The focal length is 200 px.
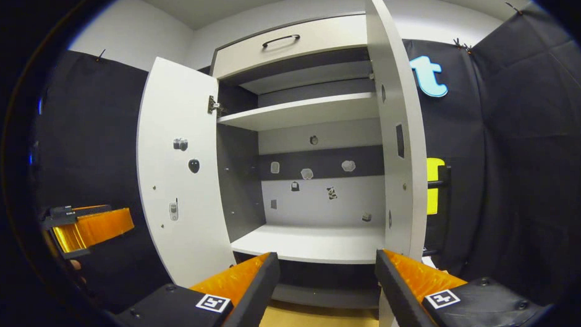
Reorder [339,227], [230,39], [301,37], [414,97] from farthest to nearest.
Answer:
[230,39] > [339,227] > [301,37] > [414,97]

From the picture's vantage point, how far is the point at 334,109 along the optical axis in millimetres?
542

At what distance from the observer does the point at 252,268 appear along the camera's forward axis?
125mm

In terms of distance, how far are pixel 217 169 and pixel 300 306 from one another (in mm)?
613

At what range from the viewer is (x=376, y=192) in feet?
2.14

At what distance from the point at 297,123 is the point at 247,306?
2.252 ft

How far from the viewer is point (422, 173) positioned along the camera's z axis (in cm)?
14.5

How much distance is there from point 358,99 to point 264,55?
0.34 metres

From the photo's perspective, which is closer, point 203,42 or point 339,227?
point 339,227

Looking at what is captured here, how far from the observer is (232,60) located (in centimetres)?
57.6

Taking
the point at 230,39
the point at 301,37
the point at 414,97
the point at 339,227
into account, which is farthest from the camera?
the point at 230,39

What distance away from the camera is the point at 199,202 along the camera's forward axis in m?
0.54

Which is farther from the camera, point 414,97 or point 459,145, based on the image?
point 459,145

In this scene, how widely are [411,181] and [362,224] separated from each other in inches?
23.54

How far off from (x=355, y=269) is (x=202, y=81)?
2.970 ft

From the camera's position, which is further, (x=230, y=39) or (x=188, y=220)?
(x=230, y=39)

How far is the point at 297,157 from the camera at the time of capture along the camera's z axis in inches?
30.24

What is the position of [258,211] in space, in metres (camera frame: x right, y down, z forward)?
(-0.138, 0.227, 0.802)

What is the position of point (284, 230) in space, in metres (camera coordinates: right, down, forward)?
(-0.032, 0.296, 0.732)

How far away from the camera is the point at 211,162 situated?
23.34 inches

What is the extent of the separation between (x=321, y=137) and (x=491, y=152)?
0.84 meters

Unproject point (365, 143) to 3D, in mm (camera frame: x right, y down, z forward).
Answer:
(266, -81, 666)

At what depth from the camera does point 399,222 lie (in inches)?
8.41
